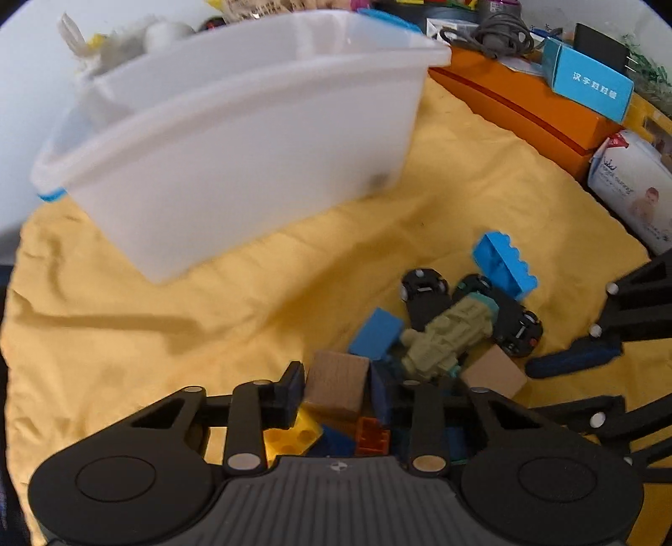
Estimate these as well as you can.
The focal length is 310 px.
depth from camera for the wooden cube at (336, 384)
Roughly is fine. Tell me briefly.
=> Estimated at 0.14 m.
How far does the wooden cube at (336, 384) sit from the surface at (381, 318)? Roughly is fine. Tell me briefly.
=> approx 0.05 m
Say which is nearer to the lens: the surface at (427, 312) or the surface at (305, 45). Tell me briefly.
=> That's the surface at (427, 312).
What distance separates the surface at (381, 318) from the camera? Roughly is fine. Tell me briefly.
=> About 0.17 m from the camera.
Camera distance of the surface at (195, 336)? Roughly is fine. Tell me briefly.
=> The surface at (195, 336) sits about 0.18 m away.
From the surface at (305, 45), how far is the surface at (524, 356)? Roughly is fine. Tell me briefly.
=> Roughly 0.32 m.
